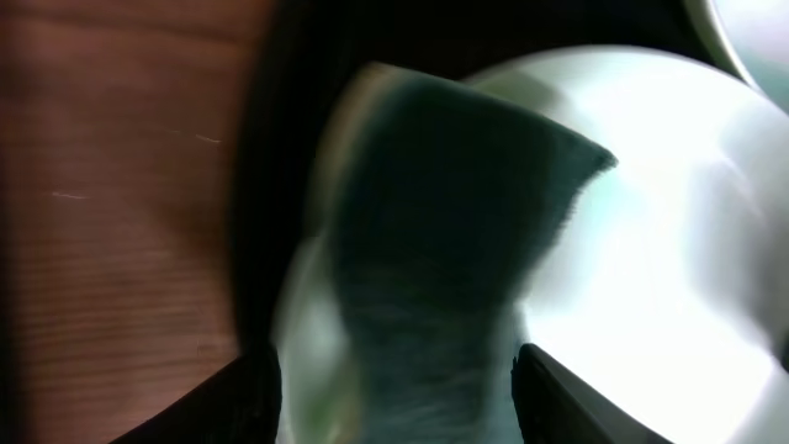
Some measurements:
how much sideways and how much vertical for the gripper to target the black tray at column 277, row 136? left: 3.6 centimeters; up: 4.2 centimeters
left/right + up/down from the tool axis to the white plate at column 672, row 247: right: 9.5 centimeters; up: 0.5 centimeters
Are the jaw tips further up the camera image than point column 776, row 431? yes
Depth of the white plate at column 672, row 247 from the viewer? about 13.7 centimeters
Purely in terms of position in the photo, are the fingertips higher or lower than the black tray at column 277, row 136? lower
